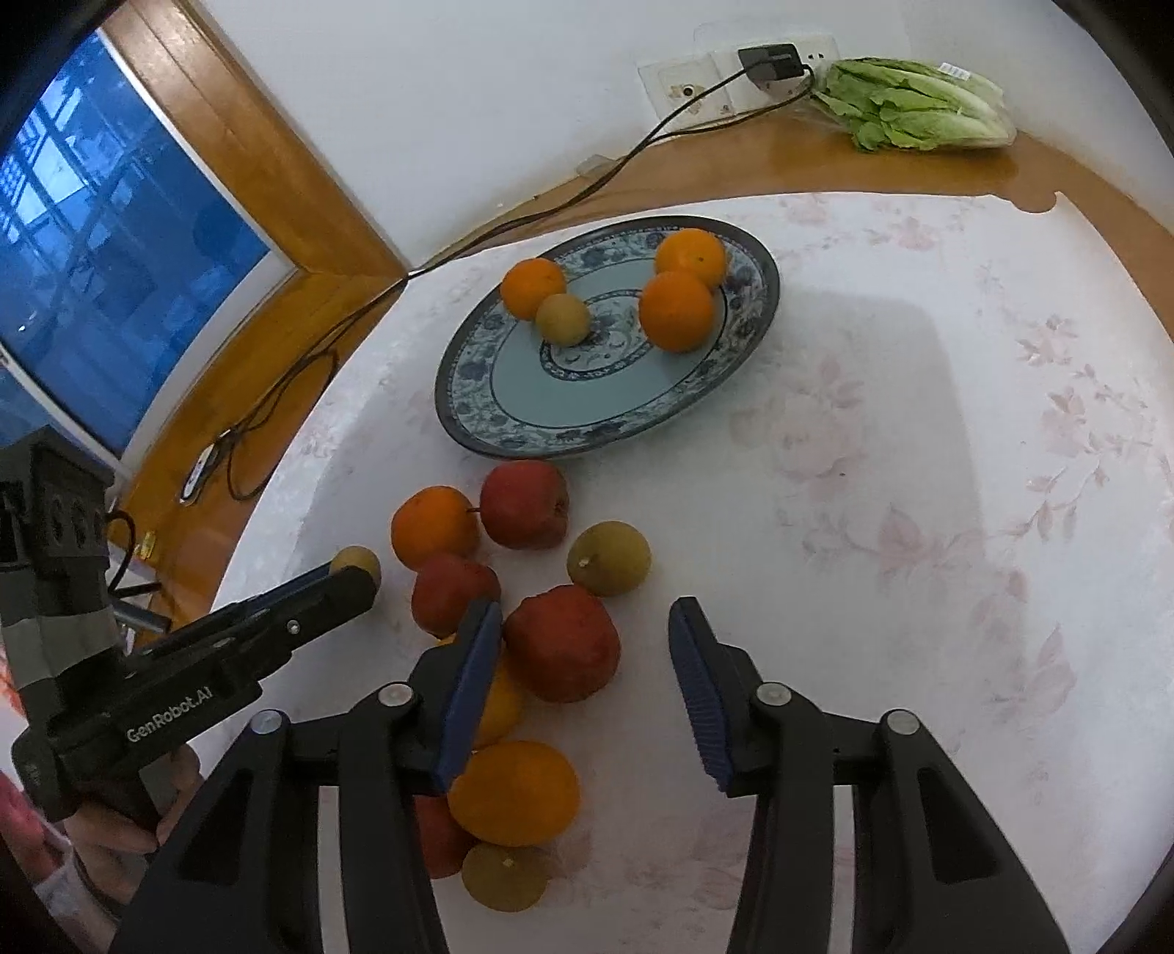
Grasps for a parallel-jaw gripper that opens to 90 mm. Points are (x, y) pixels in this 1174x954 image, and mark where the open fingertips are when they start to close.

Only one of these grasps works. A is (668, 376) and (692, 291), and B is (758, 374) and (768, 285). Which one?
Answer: A

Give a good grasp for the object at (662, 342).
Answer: [[624, 349], [740, 310]]

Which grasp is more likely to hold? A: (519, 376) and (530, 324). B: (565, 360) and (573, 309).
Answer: B

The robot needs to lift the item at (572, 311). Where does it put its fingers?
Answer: [[520, 341], [627, 316]]

